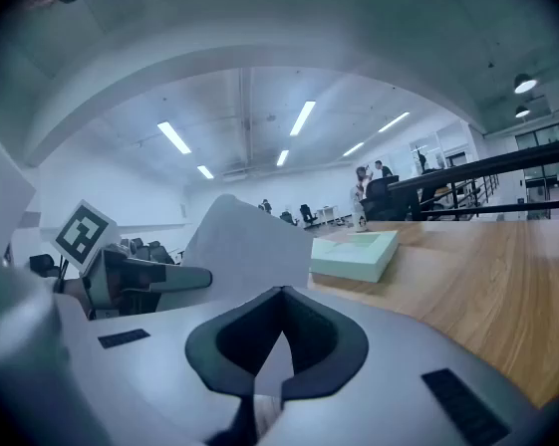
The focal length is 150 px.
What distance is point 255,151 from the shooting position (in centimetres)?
469.8

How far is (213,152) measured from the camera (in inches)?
164.17

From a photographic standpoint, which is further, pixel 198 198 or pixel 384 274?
pixel 198 198

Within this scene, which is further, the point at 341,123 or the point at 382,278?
the point at 341,123

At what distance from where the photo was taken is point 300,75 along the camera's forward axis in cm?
215.8

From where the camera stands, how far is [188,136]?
317.7cm

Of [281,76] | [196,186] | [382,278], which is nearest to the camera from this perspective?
[382,278]

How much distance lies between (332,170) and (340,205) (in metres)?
1.500

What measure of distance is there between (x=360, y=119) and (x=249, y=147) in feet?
11.921

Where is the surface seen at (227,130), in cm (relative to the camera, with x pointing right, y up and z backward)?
(-135.4, 233.9, -337.0)

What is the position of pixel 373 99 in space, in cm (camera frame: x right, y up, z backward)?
(251.6, 333.8, -288.3)

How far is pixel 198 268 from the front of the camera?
174 millimetres

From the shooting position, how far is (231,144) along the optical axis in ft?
13.160

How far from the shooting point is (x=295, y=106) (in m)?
3.018

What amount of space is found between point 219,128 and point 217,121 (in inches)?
9.98

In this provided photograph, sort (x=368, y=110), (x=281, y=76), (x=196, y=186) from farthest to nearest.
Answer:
(x=196, y=186)
(x=368, y=110)
(x=281, y=76)

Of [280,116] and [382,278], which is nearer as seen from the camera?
[382,278]

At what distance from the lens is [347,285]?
40.7cm

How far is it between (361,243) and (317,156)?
570.7 centimetres

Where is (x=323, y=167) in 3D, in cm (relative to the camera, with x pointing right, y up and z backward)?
(180.1, 227.5, -579.4)

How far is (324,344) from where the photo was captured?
0.217ft

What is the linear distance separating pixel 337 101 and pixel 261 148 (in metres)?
2.696

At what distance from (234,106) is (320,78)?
191.3 centimetres
